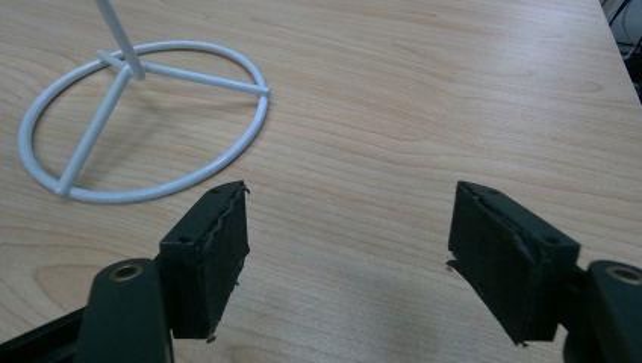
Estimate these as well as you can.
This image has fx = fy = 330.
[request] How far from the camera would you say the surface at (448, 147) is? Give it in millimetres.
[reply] Somewhere near 179 mm.
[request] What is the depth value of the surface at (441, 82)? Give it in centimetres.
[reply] Its depth is about 21.5 cm.
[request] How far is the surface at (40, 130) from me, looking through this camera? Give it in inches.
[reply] Somewhere near 7.2 in.
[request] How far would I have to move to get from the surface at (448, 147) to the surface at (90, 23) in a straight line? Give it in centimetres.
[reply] 28.3 cm
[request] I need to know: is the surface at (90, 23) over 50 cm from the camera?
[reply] no
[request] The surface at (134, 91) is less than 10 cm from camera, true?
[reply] no
